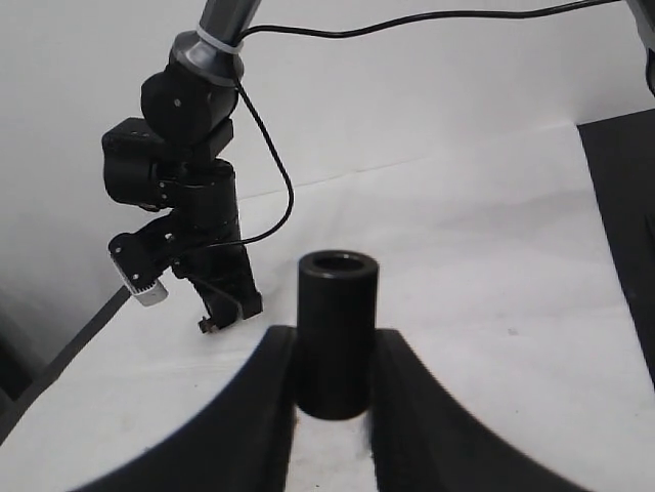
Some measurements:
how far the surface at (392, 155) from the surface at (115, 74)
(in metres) It's about 0.416 meters.
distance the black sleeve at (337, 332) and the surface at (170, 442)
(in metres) Roughly 0.042 meters.
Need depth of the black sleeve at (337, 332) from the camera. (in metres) I'd estimate 0.104 meters.
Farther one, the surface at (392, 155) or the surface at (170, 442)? The surface at (392, 155) sits farther back.
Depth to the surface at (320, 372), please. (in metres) 0.106 meters, roughly.
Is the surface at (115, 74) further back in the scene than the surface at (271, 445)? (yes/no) Yes
